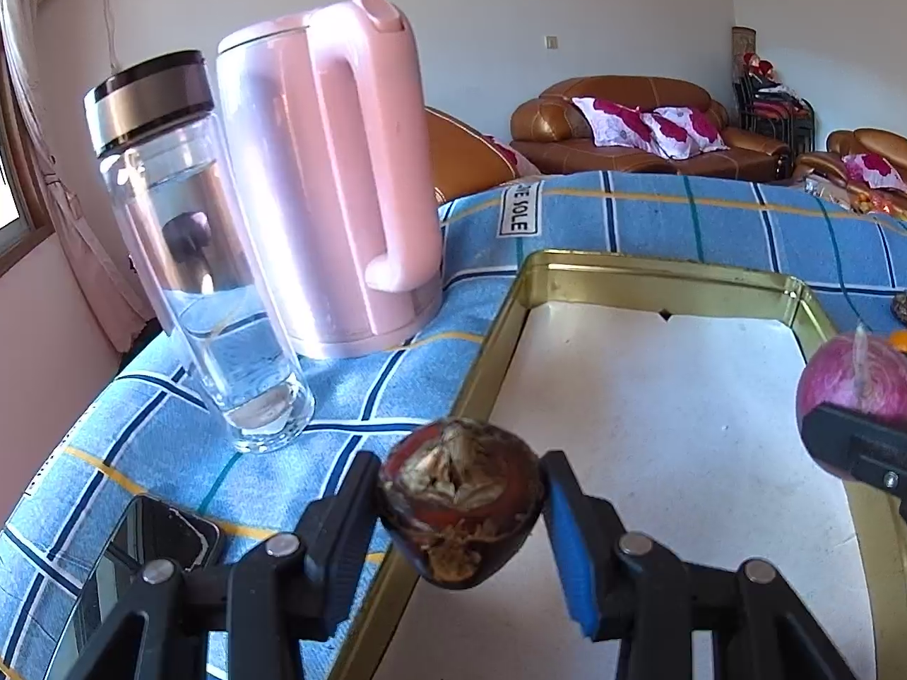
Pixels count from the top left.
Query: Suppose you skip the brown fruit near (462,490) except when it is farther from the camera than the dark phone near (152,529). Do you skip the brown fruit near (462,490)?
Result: Yes
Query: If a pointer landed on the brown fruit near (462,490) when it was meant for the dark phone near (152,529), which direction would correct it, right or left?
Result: Left
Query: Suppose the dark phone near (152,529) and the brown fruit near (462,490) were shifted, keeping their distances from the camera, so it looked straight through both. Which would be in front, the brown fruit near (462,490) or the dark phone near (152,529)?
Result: The brown fruit
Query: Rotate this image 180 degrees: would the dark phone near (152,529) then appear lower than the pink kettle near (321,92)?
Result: No
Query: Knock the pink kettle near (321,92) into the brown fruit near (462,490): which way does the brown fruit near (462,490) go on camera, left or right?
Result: Right
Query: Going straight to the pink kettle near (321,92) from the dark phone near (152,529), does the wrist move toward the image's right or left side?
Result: Right
